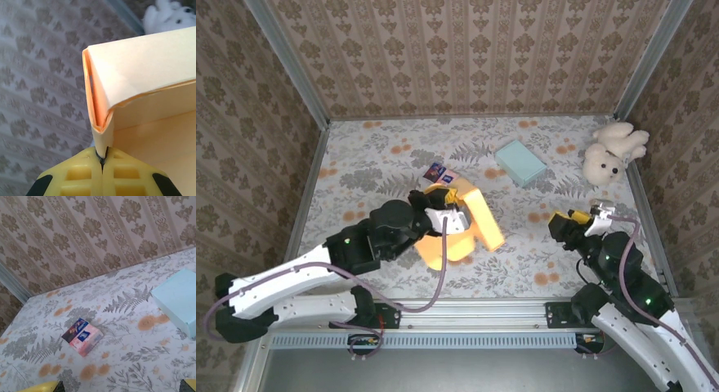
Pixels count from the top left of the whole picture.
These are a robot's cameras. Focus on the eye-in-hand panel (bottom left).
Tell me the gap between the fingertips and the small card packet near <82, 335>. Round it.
18 inches
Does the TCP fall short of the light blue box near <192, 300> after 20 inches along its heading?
no
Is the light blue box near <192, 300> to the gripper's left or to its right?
right
